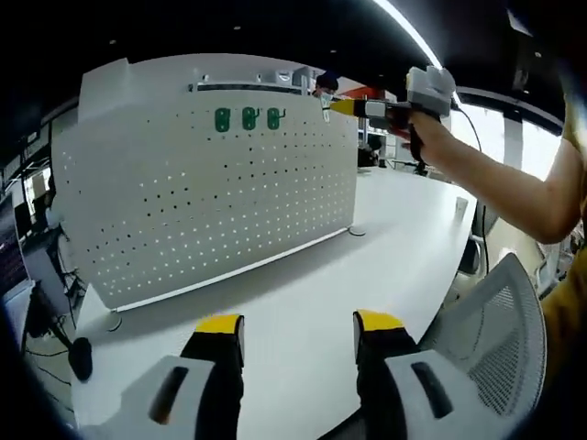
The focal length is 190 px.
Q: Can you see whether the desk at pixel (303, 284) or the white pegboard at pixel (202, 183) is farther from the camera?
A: the desk
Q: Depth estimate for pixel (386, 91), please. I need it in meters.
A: roughly 3.622 m
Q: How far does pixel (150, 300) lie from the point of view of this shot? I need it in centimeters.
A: roughly 29.7 cm
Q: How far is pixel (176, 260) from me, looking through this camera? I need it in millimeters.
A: roughly 315 mm
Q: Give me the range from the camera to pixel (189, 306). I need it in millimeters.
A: roughly 309 mm
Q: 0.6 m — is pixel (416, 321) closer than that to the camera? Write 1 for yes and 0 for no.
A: 1
